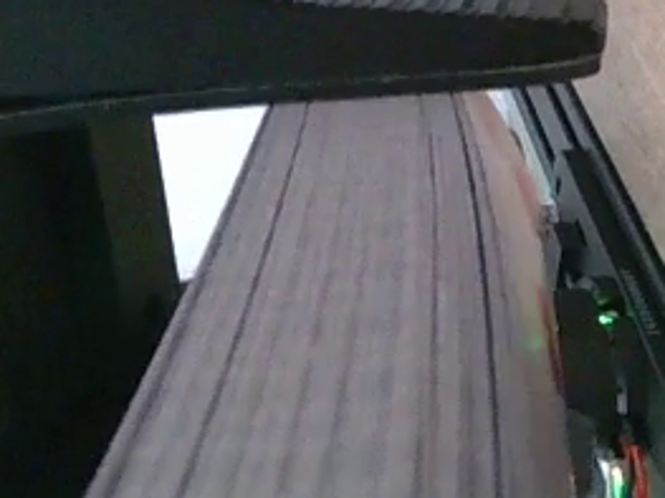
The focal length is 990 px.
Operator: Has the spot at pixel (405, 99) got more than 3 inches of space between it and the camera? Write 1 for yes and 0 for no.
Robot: 1
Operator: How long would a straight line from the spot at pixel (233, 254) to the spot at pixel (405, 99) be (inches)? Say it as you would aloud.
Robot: One inch.
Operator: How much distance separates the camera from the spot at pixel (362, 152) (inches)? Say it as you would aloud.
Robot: Four inches.
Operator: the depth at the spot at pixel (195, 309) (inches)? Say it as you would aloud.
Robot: Three inches.
